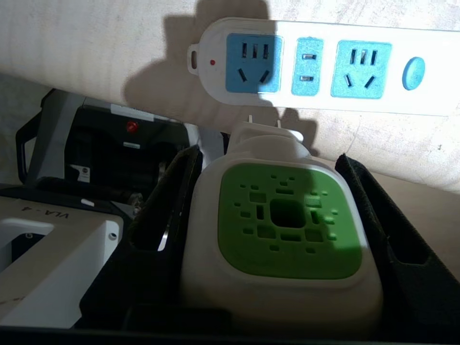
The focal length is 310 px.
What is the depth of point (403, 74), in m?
0.186
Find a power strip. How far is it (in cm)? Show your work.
Position in the image: (334, 67)
Endpoints: (327, 109), (331, 24)
Size in pixels = sqrt((331 - 327)^2 + (109 - 24)^2) = 85 px
Physical size: about 4.9 cm
Depth = focal length * physical size / size in pixels = 310 * 4.9 / 85 = 17.9 cm
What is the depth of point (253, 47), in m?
0.178
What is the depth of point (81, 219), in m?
0.402
